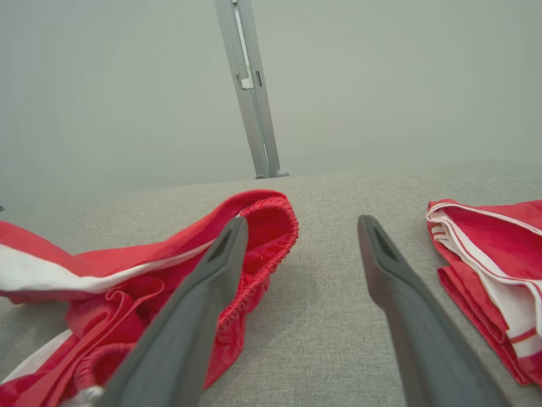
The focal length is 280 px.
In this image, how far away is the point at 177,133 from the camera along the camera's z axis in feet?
2.52

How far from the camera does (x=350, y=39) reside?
59.1 cm

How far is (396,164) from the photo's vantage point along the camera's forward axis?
72.3cm

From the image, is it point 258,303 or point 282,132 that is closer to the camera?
point 258,303

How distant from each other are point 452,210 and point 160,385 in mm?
272

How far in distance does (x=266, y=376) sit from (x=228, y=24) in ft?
2.18

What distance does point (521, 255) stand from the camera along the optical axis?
204 millimetres

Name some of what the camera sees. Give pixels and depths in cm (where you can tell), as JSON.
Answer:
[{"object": "jersey", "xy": [541, 272]}, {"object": "garment", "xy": [117, 282], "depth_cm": 19.6}]

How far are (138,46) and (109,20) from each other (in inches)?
3.07

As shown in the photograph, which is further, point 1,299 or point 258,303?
point 1,299

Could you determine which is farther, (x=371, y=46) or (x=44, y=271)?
(x=371, y=46)

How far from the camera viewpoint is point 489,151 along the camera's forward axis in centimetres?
66.4

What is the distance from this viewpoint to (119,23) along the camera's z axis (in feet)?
2.10

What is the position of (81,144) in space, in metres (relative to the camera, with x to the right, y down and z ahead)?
(-0.548, -0.171, 0.832)

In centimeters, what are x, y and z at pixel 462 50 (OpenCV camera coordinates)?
(42.0, -33.7, 56.7)

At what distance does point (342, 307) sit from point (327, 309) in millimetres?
12

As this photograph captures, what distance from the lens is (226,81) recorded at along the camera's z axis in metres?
0.68

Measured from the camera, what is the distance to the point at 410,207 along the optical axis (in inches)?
12.49
